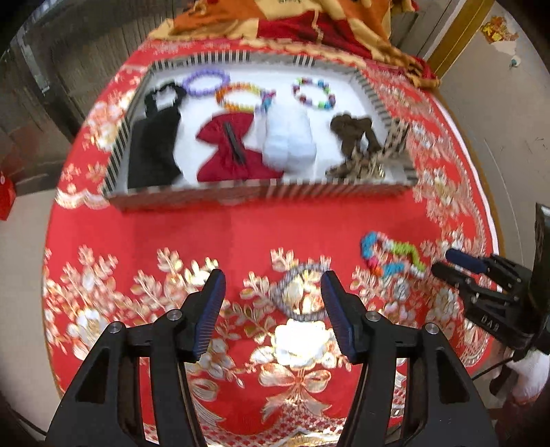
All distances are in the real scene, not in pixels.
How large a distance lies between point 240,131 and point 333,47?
1.222 feet

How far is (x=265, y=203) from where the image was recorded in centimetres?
20.2

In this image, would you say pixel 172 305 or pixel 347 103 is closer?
pixel 172 305

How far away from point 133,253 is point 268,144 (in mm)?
163

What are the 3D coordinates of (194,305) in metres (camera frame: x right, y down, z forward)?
(-0.035, 0.036, 0.085)

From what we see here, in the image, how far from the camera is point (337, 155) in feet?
0.759

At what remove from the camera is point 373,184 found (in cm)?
18.7

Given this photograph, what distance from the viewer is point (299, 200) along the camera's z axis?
20.8cm

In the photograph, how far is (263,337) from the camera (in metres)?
0.165

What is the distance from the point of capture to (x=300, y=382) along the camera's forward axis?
0.508ft

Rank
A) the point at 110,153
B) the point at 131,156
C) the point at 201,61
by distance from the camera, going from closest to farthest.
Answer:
the point at 131,156
the point at 110,153
the point at 201,61

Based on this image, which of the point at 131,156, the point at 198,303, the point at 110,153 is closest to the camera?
the point at 198,303

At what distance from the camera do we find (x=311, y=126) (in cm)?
24.0

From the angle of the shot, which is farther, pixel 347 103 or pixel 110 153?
pixel 347 103

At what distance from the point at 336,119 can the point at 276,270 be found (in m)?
0.192

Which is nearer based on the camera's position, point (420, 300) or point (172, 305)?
point (172, 305)

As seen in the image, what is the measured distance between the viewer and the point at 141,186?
0.514 ft

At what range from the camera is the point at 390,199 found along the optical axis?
0.230m

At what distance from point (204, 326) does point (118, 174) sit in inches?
7.13

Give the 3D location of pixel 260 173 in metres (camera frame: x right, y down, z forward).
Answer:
(-0.011, -0.047, 0.192)

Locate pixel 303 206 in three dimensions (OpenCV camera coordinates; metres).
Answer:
(0.031, -0.019, 0.207)

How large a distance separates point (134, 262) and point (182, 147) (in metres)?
0.129

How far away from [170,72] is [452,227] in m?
0.492
